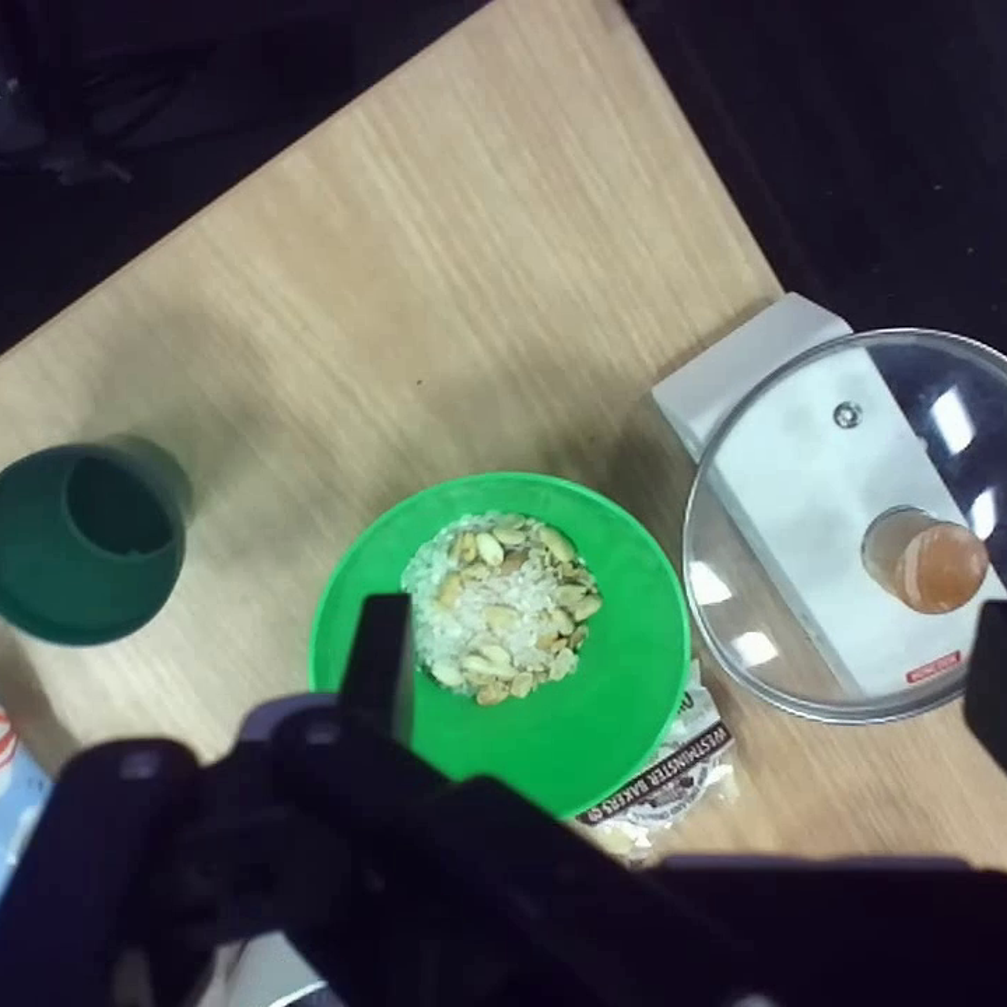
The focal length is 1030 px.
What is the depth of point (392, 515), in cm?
41.2
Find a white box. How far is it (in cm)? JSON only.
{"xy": [744, 355], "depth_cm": 44.4}
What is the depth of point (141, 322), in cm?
43.7
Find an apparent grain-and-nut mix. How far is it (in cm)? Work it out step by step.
Pixel: (504, 607)
Edge pixels: (457, 521), (541, 688)
Size in pixels = sqrt((541 - 457)**2 + (688 - 521)**2) = 187 px
Actual size ~ 9.3 cm
Depth = focal length * actual size / size in pixels = 1030 * 9.3 / 187 = 51.2 cm
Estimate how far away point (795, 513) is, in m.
0.446
